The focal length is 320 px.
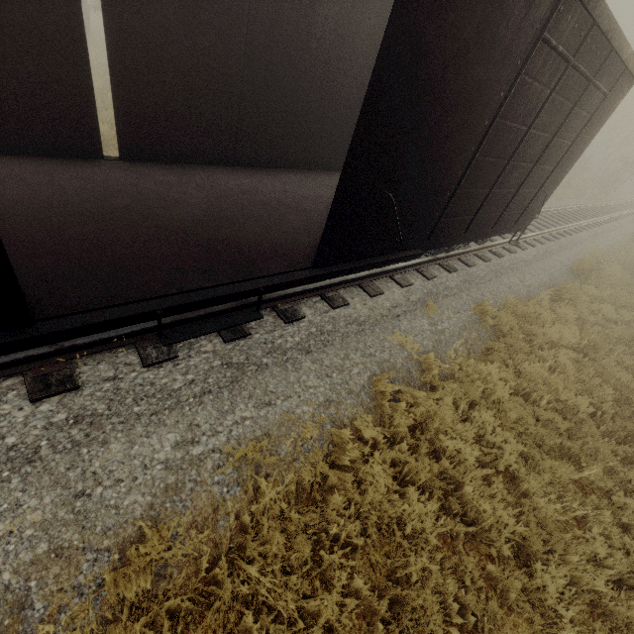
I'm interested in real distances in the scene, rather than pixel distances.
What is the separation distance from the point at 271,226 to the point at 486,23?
10.6ft

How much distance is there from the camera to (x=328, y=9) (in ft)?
17.5

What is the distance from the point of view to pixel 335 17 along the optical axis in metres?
5.46

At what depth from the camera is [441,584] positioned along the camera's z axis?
3.29 meters

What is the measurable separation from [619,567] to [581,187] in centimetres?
3408

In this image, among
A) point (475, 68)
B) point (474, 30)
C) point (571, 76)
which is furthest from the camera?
point (571, 76)

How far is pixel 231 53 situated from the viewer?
493cm

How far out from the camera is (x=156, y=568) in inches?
112

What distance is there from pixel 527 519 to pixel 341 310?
386 centimetres

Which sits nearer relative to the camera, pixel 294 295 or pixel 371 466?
pixel 371 466

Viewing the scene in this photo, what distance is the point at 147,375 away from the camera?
3.73m

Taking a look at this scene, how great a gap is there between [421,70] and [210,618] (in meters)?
5.24

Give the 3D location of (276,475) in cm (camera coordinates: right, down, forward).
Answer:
(-46, 183, 366)

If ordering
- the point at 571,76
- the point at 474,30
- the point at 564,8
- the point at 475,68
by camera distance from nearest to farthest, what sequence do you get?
the point at 474,30
the point at 475,68
the point at 564,8
the point at 571,76

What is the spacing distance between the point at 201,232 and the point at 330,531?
373 cm

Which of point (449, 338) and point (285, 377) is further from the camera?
point (449, 338)

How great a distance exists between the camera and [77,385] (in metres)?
3.38

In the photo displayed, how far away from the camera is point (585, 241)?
15.7 meters

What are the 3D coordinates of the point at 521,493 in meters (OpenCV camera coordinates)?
(2.96, 2.56, 4.59)

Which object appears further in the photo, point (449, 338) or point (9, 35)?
point (449, 338)

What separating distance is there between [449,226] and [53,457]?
20.9ft

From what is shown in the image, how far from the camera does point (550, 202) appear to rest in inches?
856

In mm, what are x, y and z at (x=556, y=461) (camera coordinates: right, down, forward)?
(3977, 2396, 5270)
